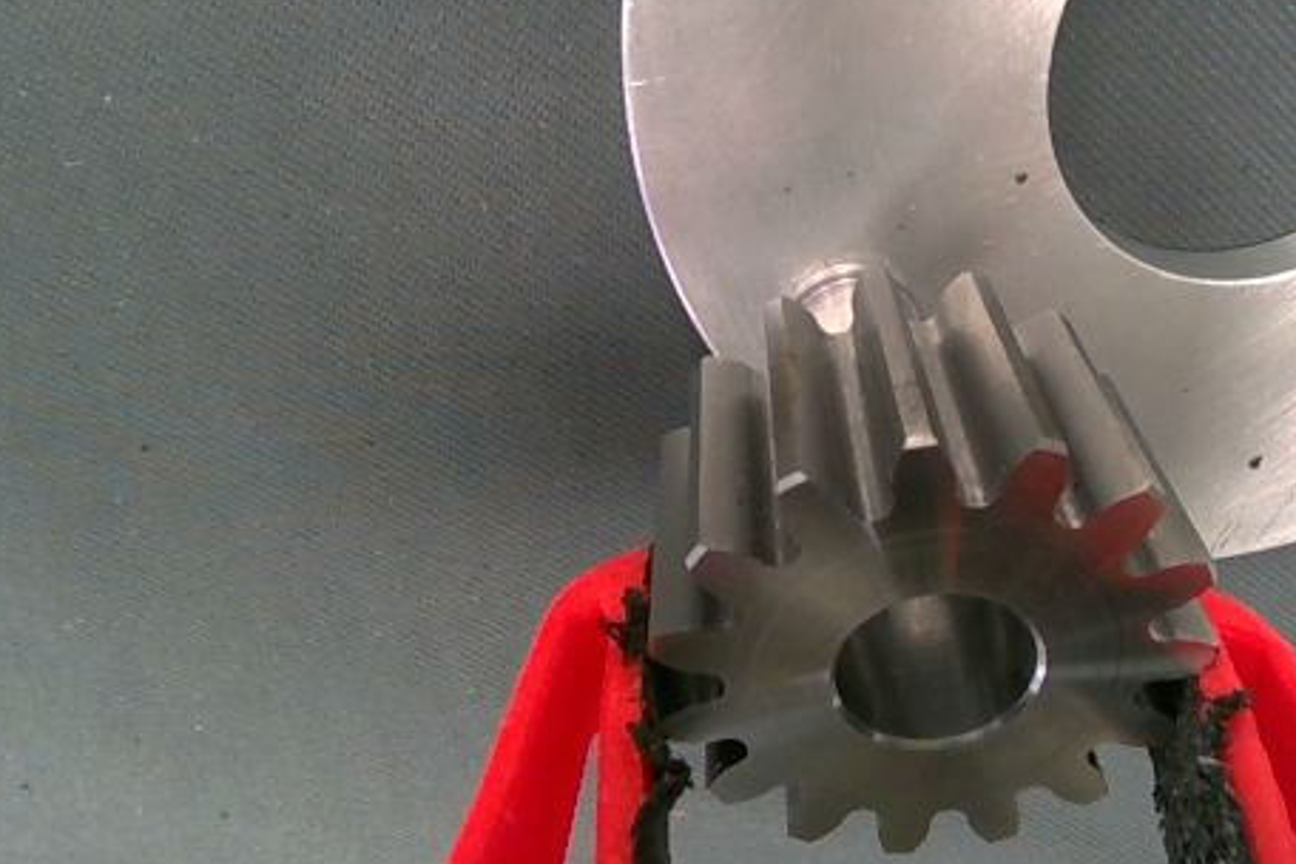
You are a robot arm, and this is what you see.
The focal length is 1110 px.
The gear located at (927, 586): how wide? Around 39 millimeters.
